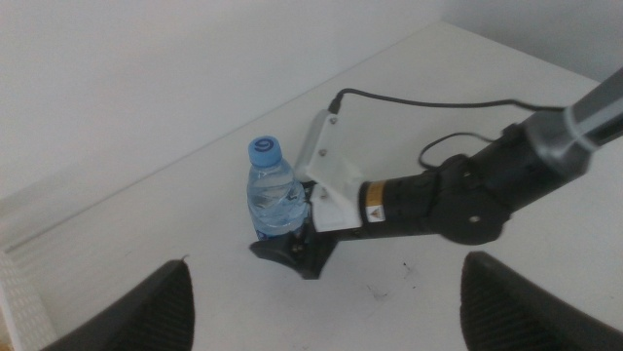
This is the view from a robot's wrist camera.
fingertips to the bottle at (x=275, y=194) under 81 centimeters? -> Yes
